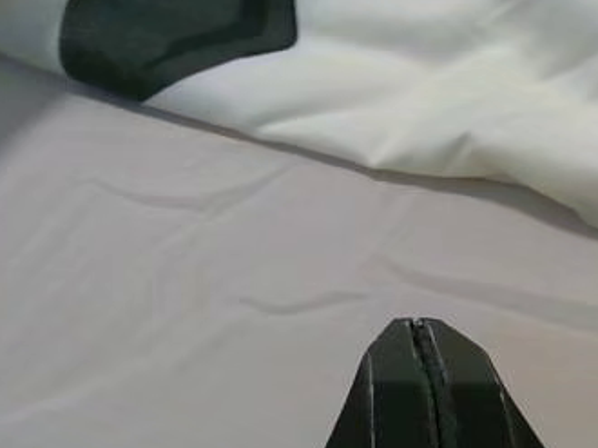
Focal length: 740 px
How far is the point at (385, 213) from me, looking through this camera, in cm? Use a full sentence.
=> The camera sees the point at (385, 213) at a depth of 16.8 centimeters.
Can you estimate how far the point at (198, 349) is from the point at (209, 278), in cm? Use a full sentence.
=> The actual distance between the point at (209, 278) and the point at (198, 349) is close to 1.7 centimeters.
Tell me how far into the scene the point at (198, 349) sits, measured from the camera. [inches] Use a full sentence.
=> The z-distance from the camera to the point at (198, 349) is 6.4 inches.
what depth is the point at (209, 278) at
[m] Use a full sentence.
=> From the lens, the point at (209, 278) is about 0.170 meters away.
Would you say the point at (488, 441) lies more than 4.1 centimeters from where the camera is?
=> Yes
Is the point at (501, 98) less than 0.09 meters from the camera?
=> No
